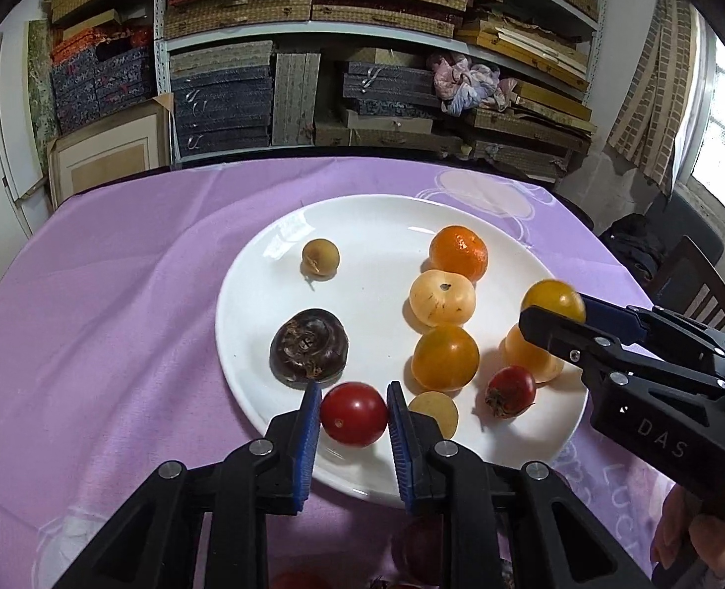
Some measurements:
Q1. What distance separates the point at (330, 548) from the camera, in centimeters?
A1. 11.1 centimeters

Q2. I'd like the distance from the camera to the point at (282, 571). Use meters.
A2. 0.098 meters

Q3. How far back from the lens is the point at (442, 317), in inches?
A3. 7.6 inches

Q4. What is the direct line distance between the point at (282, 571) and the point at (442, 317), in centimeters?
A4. 17.6 centimeters

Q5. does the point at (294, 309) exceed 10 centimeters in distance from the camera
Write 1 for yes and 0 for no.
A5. 1

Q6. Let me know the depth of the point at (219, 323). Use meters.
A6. 0.157 meters

